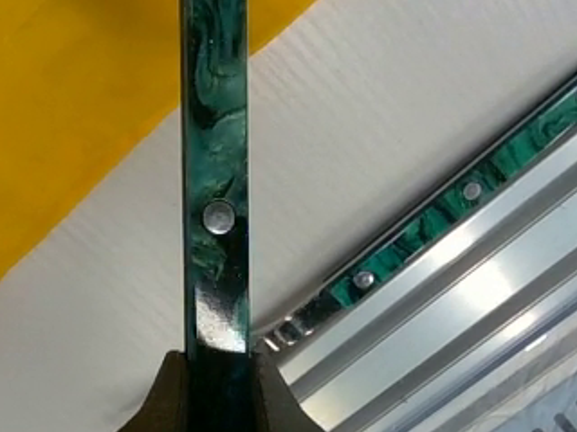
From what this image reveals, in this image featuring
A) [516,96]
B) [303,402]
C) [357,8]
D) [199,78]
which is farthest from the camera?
[303,402]

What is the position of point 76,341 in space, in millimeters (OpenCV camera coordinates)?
(-77, 45, 248)

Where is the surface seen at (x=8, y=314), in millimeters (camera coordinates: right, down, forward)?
(-98, 34, 239)

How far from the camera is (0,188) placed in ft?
0.711

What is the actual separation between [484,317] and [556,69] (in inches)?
3.65

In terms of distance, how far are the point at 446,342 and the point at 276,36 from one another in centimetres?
13.3

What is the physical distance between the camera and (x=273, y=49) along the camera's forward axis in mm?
222

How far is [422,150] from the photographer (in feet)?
0.796

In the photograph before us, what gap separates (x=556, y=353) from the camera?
28.4 cm

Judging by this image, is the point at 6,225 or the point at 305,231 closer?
the point at 6,225

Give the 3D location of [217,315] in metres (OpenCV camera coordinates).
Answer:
(-0.014, 0.019, 0.136)

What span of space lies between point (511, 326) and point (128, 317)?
0.145 metres

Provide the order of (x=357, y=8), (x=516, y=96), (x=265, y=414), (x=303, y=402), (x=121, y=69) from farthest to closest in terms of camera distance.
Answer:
(x=303, y=402) → (x=516, y=96) → (x=357, y=8) → (x=121, y=69) → (x=265, y=414)

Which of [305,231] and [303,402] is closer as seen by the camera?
[305,231]

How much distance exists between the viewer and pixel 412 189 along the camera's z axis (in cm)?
24.8

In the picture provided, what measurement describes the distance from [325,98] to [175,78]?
52mm

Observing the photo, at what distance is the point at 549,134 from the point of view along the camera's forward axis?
0.240m

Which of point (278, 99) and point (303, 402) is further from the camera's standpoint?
point (303, 402)

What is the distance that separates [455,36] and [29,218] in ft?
0.479

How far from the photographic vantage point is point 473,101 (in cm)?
23.9

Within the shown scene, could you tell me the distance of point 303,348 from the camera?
10.43 inches

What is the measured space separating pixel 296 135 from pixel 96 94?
66mm

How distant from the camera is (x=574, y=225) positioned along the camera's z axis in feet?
0.865
